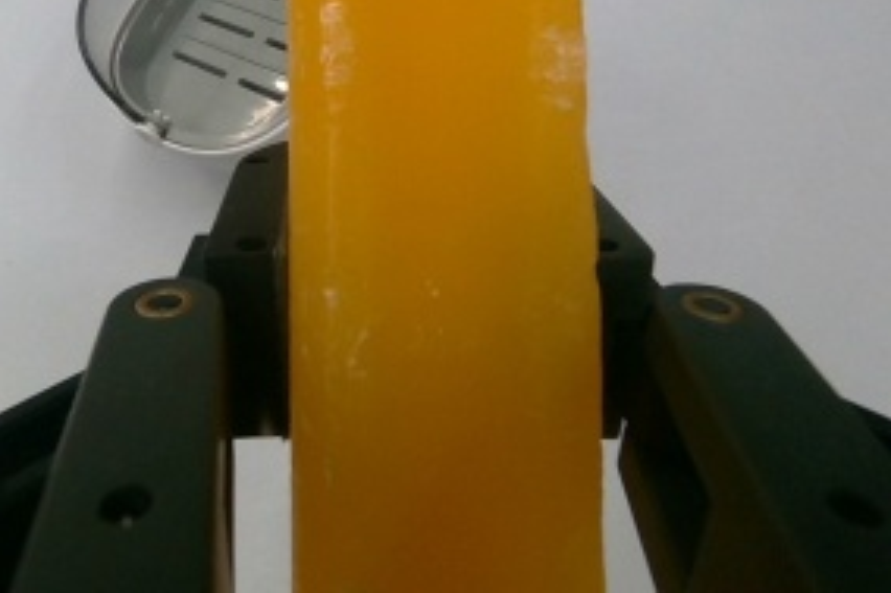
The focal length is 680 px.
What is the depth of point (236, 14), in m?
0.233
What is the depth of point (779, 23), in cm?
24.5
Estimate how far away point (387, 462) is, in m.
0.072
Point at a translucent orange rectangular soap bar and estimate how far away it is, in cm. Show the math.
Location: (443, 293)
Edge pixels: (292, 218), (590, 213)
Size in the image = sqrt((590 - 292)^2 + (218 - 213)^2) = 298 px
Real size ≈ 3.4 cm
Distance from the camera = focal length * real size / size in the image = 680 * 3.4 / 298 = 7.8 cm
